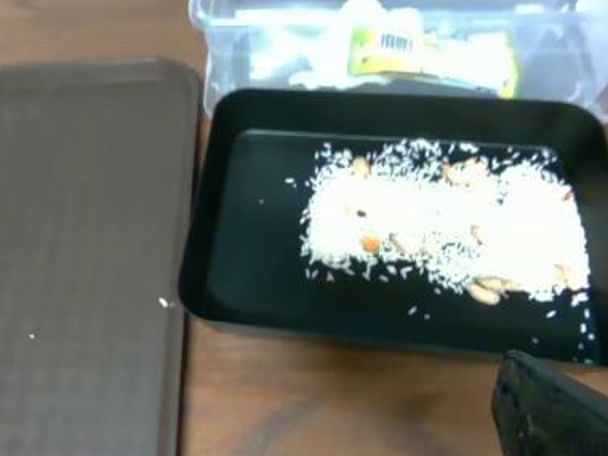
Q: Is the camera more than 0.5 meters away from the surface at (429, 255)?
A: No
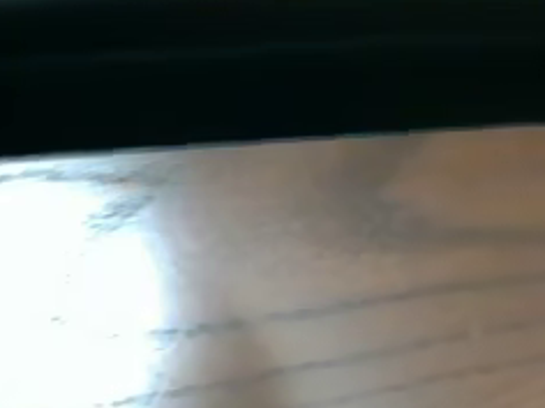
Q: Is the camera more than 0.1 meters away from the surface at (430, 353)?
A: Yes
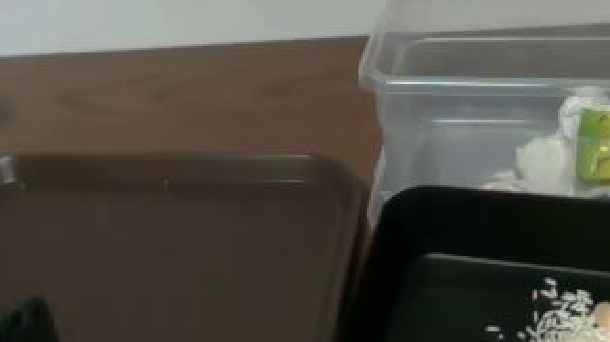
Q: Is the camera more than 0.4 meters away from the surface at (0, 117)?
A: Yes
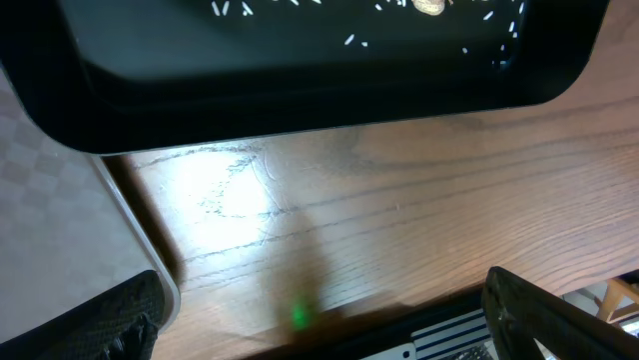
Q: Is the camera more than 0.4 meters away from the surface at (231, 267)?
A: No
